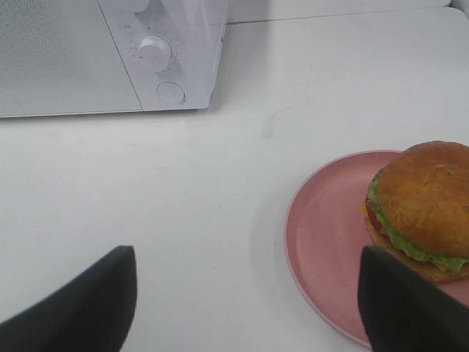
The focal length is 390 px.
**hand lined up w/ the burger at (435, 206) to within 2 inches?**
No

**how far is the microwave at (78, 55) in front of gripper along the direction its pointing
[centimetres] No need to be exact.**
Roughly 40 centimetres ahead of the tips.

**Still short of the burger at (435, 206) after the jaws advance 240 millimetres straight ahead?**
No

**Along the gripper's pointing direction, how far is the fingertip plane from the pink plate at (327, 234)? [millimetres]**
Approx. 234 millimetres.

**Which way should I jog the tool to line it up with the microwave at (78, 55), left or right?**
Hmm, left.

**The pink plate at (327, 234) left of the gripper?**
No

